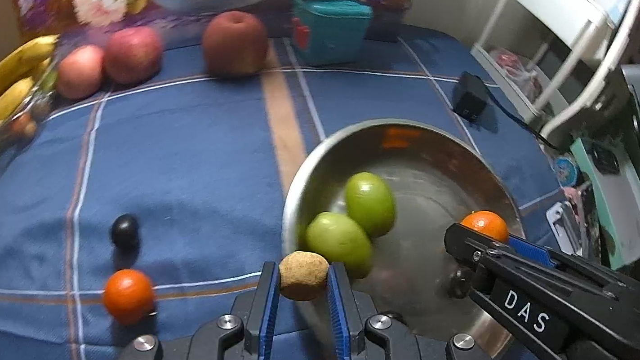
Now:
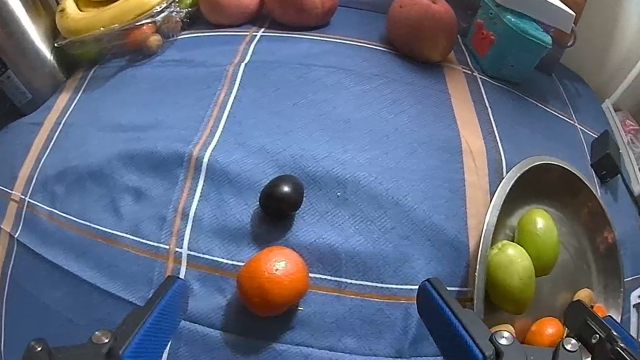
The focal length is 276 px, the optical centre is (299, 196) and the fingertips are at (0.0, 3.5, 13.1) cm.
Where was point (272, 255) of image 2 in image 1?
[117, 277]
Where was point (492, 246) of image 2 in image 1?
[311, 221]
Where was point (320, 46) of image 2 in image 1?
[151, 95]
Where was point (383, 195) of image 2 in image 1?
[202, 208]
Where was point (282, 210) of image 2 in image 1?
[127, 242]
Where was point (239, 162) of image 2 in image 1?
[98, 213]
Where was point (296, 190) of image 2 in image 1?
[132, 224]
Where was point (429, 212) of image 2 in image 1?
[247, 209]
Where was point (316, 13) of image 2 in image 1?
[142, 67]
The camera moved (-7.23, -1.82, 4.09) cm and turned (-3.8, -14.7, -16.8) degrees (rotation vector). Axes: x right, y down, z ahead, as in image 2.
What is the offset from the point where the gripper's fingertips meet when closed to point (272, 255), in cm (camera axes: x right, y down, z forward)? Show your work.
Match in image 1: (117, 277)
Lens distortion: too large to triangulate
Estimated depth: about 13.2 cm
Right of the camera = (x - centre x) * depth / focal length = (272 - 299) * 13.2 / 276 = -1.3 cm
Down from the camera = (y - centre y) * depth / focal length = (255 - 196) * 13.2 / 276 = 2.8 cm
Offset = (right, down, depth) - fingertips = (-1.3, 2.8, 13.2) - (0.0, 3.5, 13.1) = (-1.3, -0.7, 0.1) cm
Between the fingers? yes
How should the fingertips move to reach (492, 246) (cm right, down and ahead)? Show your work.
Match in image 1: (311, 221)
Lens distortion: too large to triangulate
Estimated depth: about 14.6 cm
Right of the camera: about 12.6 cm
Down from the camera: about 3.2 cm
Offset = (right, down, depth) - fingertips = (12.6, 3.2, 14.6) - (0.0, 3.5, 13.1) = (12.6, -0.3, 1.5) cm
Between the fingers? no
